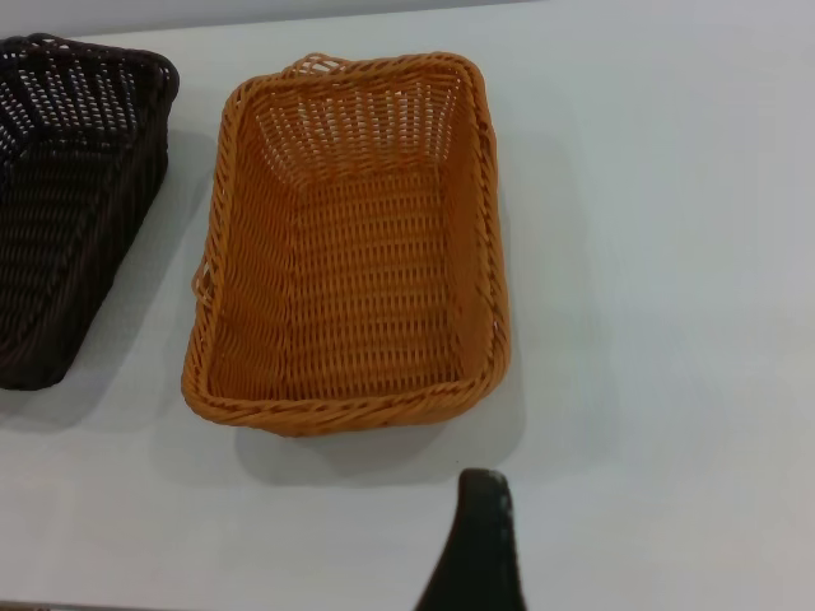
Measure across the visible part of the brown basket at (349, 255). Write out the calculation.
True span ≈ 18.9 cm
Opposite edges: (206, 245), (502, 245)
Apparent span = 502 - 206 = 296 px
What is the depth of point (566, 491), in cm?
47.0
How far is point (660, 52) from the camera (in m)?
0.647
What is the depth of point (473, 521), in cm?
10.5
